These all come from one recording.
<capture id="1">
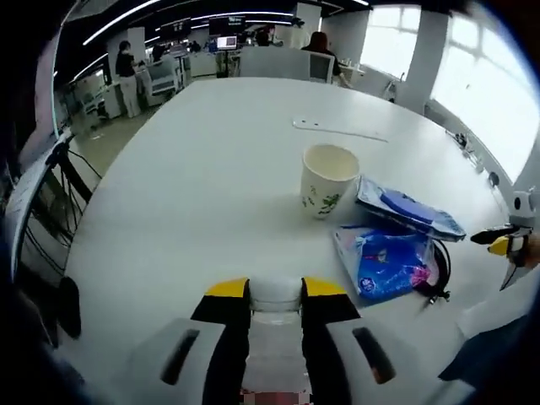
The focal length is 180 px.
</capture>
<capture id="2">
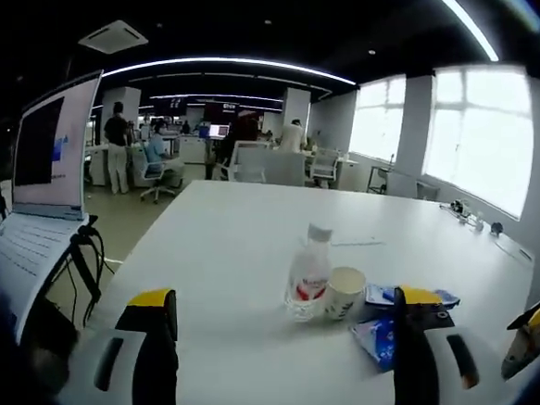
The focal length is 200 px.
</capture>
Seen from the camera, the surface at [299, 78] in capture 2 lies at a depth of 457.3 cm.
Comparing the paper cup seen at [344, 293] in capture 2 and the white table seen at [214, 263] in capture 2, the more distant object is the white table.
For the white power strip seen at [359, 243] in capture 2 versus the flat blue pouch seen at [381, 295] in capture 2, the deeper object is the white power strip.
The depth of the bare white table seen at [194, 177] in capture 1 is 27.3 cm.
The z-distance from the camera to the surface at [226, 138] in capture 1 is 35.1 cm.
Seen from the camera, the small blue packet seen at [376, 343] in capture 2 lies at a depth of 19.8 cm.
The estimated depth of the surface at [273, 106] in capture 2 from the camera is 553.5 cm.
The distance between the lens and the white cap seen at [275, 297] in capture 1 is 9.2 cm.
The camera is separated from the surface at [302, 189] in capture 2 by 105.8 cm.
